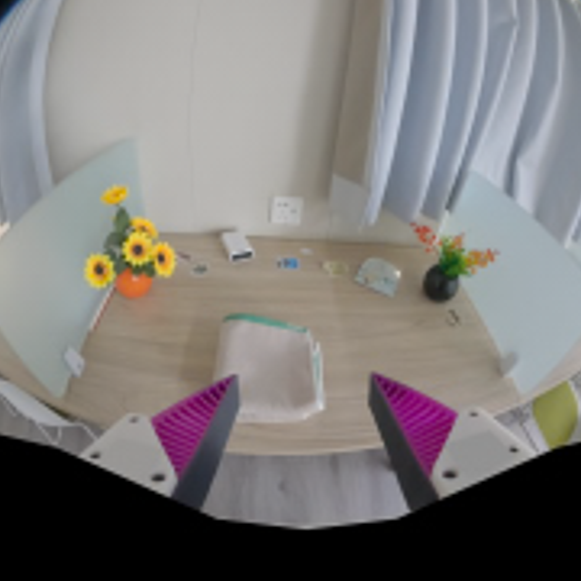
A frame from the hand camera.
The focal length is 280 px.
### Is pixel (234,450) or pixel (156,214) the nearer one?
Pixel (234,450)

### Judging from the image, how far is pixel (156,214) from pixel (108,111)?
372 mm

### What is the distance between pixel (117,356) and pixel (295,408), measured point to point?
377 mm

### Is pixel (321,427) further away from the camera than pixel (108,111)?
No

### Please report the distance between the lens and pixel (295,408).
416 mm

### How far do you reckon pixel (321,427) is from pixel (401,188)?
591 mm

